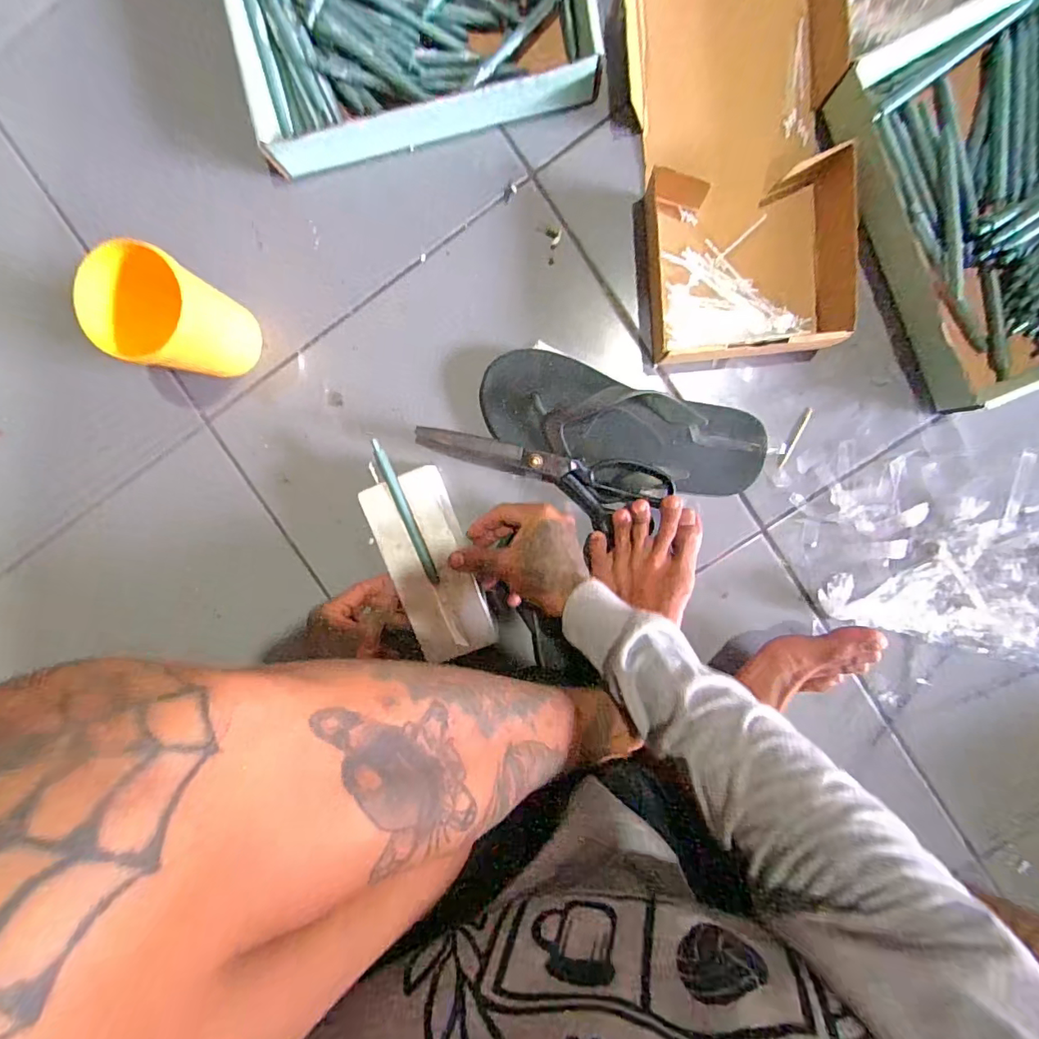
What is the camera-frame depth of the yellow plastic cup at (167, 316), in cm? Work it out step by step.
Edges: (81, 259), (246, 374)
Real size across the line of sight ≈ 17.9 cm
Apparent size = √((246 − 81)² + (374 − 259)²) = 201 px
Focal length ≈ 510 px
Distance = focal length × real size / apparent size = 510 × 17.9 / 201 = 45.4 cm
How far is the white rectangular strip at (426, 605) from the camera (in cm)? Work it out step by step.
Edges: (398, 476), (464, 655)
Real size across the line of sight ≈ 18.2 cm
Apparent size = √((464 − 398)² + (655 − 476)²) = 191 px
Distance = focal length × real size / apparent size = 510 × 18.2 / 191 = 48.6 cm
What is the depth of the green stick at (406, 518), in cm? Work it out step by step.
Edges: (371, 441), (439, 582)
Real size across the line of sight ≈ 14.6 cm
Apparent size = √((439 − 371)² + (582 − 441)²) = 157 px
Distance = focal length × real size / apparent size = 510 × 14.6 / 157 = 47.4 cm
